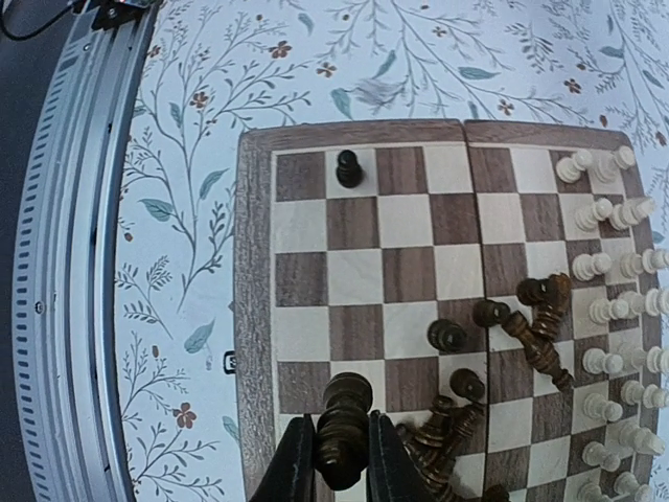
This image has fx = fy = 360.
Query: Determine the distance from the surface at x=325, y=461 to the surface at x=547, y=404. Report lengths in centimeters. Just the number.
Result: 16.8
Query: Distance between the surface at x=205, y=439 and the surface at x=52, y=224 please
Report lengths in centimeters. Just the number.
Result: 22.3
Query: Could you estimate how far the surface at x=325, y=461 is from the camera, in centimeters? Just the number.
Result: 7.1
